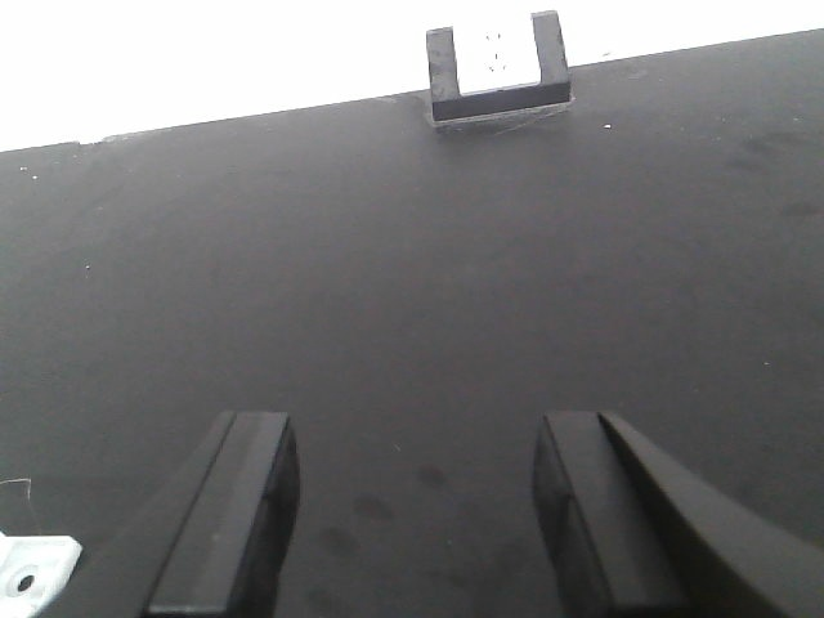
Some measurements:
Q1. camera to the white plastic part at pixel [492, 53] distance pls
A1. 68.2 centimeters

